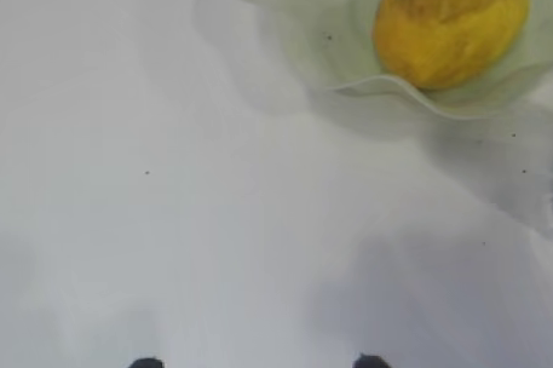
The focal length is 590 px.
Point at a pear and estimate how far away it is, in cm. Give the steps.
Location: (450, 22)
Edge pixels: (373, 31), (519, 31)
Size in pixels = 519 − 373 = 146 px
Physical size ≈ 6.9 cm
Distance = focal length × physical size / size in pixels = 590 × 6.9 / 146 = 27.9 cm
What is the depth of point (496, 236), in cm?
29.1
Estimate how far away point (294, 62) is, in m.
0.288
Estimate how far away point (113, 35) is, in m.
0.373
